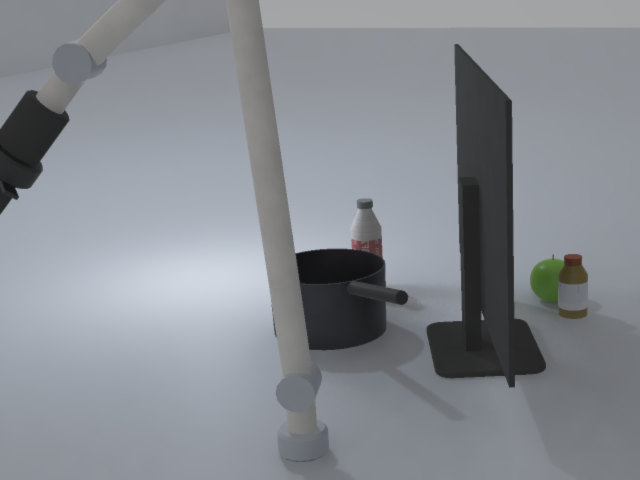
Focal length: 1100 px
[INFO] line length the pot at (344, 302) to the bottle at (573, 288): 40cm
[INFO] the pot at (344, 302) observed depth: 179cm
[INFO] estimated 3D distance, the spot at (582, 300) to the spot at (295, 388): 67cm
